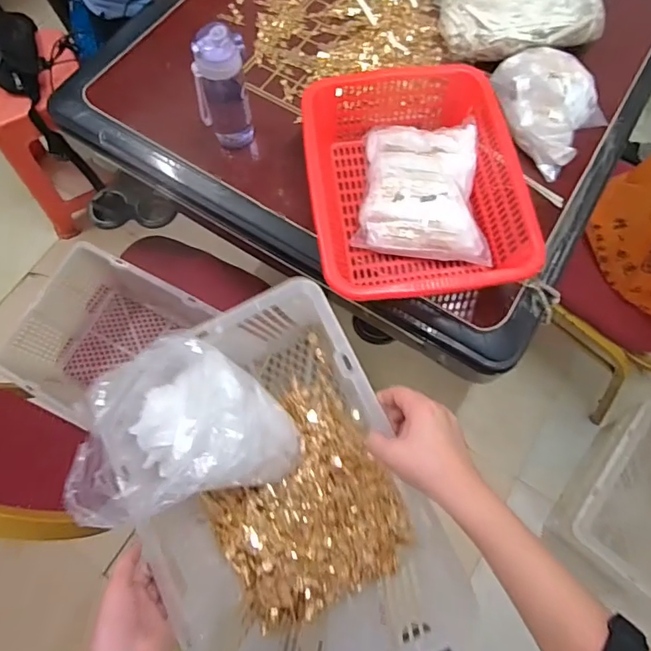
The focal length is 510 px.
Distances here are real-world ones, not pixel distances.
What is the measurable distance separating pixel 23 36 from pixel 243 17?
25.82 inches

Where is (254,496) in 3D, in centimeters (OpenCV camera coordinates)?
(-9.1, 21.2, 68.0)

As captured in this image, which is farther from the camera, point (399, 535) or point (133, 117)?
point (133, 117)

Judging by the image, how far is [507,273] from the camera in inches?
27.04

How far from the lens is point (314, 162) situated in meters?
0.751

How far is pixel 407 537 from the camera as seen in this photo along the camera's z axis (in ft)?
2.327

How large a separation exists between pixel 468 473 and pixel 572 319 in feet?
2.911

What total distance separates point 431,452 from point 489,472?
1111 millimetres

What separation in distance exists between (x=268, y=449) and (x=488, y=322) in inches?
15.81

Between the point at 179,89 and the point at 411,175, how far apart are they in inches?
19.21

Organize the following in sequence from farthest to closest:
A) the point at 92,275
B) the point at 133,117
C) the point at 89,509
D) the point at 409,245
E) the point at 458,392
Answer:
the point at 458,392 → the point at 92,275 → the point at 133,117 → the point at 409,245 → the point at 89,509

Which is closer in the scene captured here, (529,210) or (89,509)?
(89,509)

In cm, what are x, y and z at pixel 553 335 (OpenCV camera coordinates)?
(65.3, 1.7, 148.8)

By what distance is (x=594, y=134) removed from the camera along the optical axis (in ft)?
2.934

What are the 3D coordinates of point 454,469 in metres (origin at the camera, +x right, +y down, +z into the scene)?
(0.113, 0.121, 0.463)

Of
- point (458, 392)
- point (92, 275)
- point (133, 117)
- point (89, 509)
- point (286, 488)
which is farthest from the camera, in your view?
point (458, 392)

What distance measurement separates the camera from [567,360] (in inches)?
59.47

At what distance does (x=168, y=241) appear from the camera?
1273 millimetres

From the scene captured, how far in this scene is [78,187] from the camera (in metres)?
1.700

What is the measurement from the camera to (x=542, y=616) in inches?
16.54

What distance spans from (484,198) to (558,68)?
0.302 m

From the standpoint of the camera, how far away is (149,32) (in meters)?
1.014

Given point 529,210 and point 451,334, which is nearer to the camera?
point 529,210
